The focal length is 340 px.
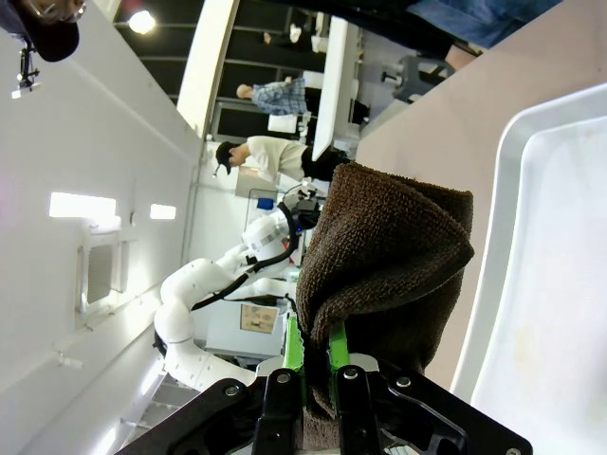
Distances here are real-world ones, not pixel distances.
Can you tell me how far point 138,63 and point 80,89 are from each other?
3.149 feet

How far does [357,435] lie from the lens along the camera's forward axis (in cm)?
7.8

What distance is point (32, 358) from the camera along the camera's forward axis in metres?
1.679

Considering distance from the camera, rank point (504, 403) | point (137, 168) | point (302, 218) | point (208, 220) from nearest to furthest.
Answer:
point (504, 403), point (302, 218), point (137, 168), point (208, 220)

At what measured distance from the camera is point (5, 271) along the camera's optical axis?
4.798ft

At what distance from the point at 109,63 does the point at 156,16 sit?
9.051 feet

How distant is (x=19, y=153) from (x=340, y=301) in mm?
2219

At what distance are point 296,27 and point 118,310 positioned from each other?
418.9cm

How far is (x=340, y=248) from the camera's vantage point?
0.127 meters

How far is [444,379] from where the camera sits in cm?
40.7

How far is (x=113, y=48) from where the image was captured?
222.4 centimetres

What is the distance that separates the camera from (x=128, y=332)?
322.4 centimetres

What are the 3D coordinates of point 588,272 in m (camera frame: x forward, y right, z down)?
(0.211, 0.229, 0.031)

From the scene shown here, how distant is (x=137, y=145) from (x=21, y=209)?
1683 millimetres

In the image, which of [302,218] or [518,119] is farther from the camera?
[302,218]

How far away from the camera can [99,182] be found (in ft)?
8.244

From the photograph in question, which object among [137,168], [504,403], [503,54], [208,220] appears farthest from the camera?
[208,220]

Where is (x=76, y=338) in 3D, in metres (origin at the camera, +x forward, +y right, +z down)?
(2.247, -1.805, 0.831)

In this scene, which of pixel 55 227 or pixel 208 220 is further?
pixel 208 220

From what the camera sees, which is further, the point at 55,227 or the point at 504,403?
the point at 55,227

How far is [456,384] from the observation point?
33.3cm

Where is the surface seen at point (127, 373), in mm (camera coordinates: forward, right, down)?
(3230, -1920, 1513)

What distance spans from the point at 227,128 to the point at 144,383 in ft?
12.905
